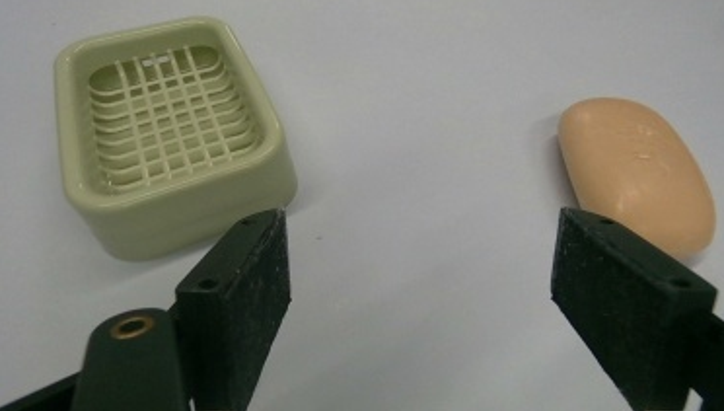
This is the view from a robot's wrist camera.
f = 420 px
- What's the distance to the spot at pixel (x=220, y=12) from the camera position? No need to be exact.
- roughly 12 inches
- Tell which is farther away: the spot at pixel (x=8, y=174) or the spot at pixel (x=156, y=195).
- the spot at pixel (x=8, y=174)
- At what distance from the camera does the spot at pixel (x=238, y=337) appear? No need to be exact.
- roughly 3 inches
